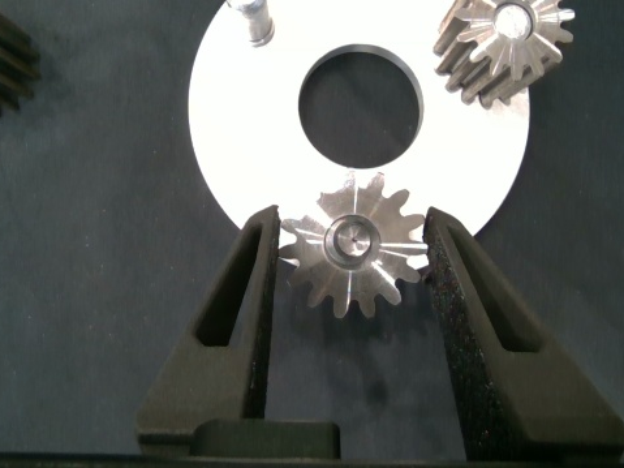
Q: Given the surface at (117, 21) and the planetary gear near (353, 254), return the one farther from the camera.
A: The surface at (117, 21) is further away.
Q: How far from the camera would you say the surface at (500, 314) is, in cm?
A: 8.9 centimetres.
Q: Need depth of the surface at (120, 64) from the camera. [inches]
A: That's 6.7 inches.
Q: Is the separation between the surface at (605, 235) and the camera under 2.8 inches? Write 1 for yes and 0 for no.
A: 0
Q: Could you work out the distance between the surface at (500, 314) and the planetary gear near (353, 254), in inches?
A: 1.7 inches or so.
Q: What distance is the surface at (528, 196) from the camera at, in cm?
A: 17.3 centimetres or so.
